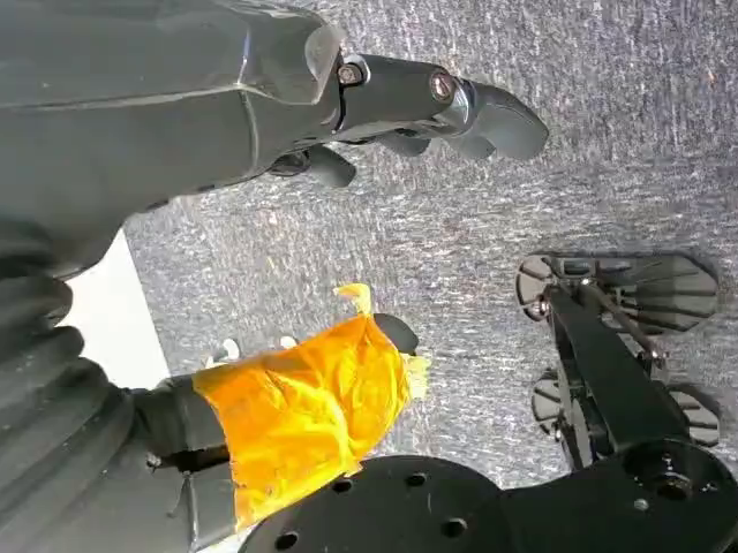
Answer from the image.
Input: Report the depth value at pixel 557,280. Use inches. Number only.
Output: 24.6
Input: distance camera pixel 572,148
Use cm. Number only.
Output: 58.1
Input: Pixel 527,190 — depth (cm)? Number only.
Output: 63.4
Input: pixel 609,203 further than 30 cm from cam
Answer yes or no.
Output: yes
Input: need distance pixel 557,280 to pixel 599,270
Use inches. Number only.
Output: 2.2
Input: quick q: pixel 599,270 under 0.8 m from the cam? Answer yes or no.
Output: yes
